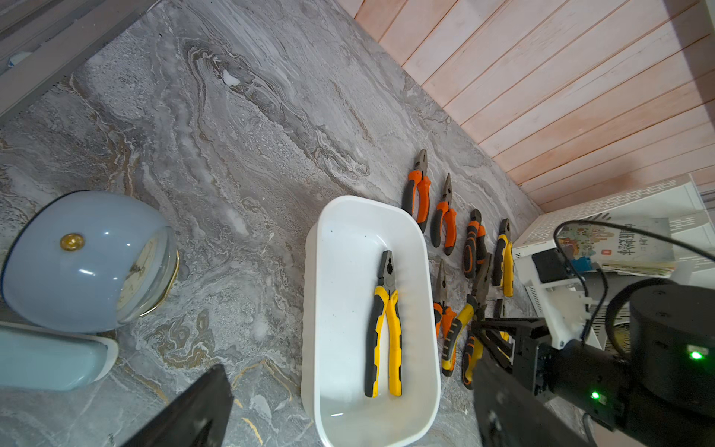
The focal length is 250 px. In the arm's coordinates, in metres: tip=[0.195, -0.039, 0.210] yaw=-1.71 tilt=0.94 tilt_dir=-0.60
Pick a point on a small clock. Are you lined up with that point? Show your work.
Small clock: pixel (90, 270)
Spot straight below the gripper: (248, 341)
Offset right in the picture ≈ -0.108 m
Offset up in the picture ≈ 0.042 m
Picture right, in the arm's axes = (cos(yaw), sin(yaw)) = (cos(-1.71), sin(-1.71)) = (-0.139, -0.990)
Picture up, in the arm's axes = (-sin(yaw), cos(yaw)) = (0.990, -0.139)
Move = offset right * picture right + offset up * picture up = -0.108 * (-0.139, -0.990) + 0.042 * (0.990, -0.139) = (0.057, 0.101) m
Goal = tip + move = (0.195, -0.039) + (0.057, 0.101) = (0.252, 0.062) m
Length of the move = sqrt(0.057^2 + 0.101^2) = 0.116 m
Lined up (within 0.02 m)? 0.116 >= 0.02, so no
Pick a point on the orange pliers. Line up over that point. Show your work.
Orange pliers: pixel (418, 180)
Spot straight below the gripper: (248, 341)
Offset right in the picture ≈ 0.245 m
Offset up in the picture ≈ 0.235 m
Picture right, in the arm's axes = (cos(yaw), sin(yaw)) = (cos(-1.71), sin(-1.71)) = (-0.139, -0.990)
Picture up, in the arm's axes = (-sin(yaw), cos(yaw)) = (0.990, -0.139)
Move = offset right * picture right + offset up * picture up = 0.245 * (-0.139, -0.990) + 0.235 * (0.990, -0.139) = (0.199, -0.275) m
Goal = tip + move = (0.195, -0.039) + (0.199, -0.275) = (0.394, -0.314) m
Length of the move = sqrt(0.199^2 + (-0.275)^2) = 0.339 m
Already lined up (within 0.02 m)? 0.339 >= 0.02, so no
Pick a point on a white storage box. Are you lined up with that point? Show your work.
White storage box: pixel (361, 227)
Spot straight below the gripper: (248, 341)
Offset right in the picture ≈ 0.126 m
Offset up in the picture ≈ 0.133 m
Picture right, in the arm's axes = (cos(yaw), sin(yaw)) = (cos(-1.71), sin(-1.71)) = (-0.139, -0.990)
Picture up, in the arm's axes = (-sin(yaw), cos(yaw)) = (0.990, -0.139)
Move = offset right * picture right + offset up * picture up = 0.126 * (-0.139, -0.990) + 0.133 * (0.990, -0.139) = (0.114, -0.143) m
Goal = tip + move = (0.195, -0.039) + (0.114, -0.143) = (0.309, -0.182) m
Length of the move = sqrt(0.114^2 + (-0.143)^2) = 0.183 m
Lined up (within 0.02 m)? 0.183 >= 0.02, so no
